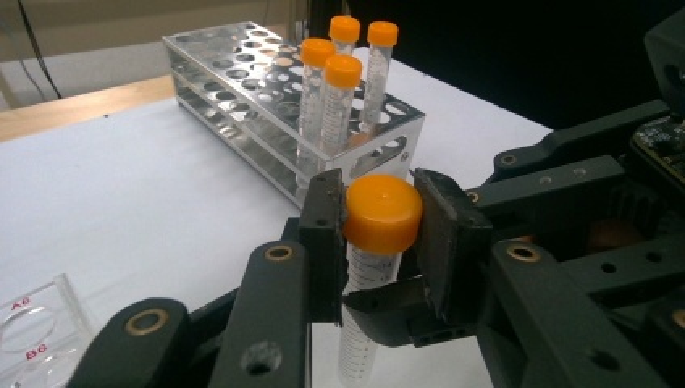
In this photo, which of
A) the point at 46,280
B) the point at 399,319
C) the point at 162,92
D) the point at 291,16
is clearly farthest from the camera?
the point at 291,16

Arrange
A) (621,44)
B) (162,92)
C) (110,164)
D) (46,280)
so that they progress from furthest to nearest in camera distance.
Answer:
(621,44), (162,92), (110,164), (46,280)

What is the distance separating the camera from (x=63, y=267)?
223 millimetres

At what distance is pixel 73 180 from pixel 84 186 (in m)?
0.014

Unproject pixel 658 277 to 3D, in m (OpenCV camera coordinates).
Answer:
(0.072, 0.019, 0.080)

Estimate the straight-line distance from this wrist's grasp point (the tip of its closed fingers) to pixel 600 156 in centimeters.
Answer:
8.0

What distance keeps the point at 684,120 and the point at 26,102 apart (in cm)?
173.0

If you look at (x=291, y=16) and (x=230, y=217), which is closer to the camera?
(x=230, y=217)

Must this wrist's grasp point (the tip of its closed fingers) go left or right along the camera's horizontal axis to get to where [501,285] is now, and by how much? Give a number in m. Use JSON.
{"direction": "right", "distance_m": 0.019}

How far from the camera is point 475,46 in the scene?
102.8 cm

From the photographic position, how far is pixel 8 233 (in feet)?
0.778

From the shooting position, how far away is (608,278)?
3.25 inches

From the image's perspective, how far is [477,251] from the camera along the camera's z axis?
74 millimetres

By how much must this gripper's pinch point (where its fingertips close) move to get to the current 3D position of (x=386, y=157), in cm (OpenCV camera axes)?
(2.4, -3.0, 15.9)

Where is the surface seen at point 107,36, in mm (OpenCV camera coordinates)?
(-859, -577, 1271)

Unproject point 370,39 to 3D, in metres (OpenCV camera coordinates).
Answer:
(0.020, -0.110, 0.250)

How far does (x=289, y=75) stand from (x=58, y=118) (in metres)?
0.268

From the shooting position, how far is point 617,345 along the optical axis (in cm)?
4.7

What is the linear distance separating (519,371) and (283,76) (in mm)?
279

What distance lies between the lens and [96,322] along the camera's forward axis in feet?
0.653

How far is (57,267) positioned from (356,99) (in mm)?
234

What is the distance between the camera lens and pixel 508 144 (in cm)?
39.6

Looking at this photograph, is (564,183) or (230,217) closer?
(564,183)

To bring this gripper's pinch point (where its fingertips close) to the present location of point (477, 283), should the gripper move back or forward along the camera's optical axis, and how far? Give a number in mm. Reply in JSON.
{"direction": "back", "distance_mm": 35}

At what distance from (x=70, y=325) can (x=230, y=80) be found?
0.697 ft

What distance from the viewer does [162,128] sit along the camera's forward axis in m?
0.348
